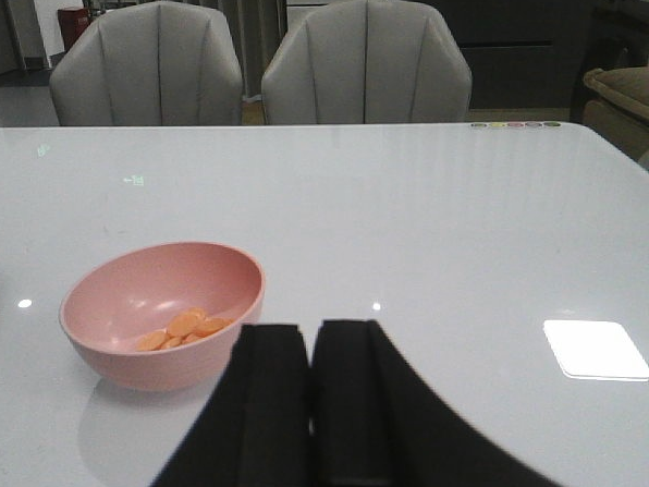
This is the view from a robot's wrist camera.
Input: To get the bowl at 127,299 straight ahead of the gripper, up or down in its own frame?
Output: down
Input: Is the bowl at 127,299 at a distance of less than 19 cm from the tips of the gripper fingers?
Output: nope
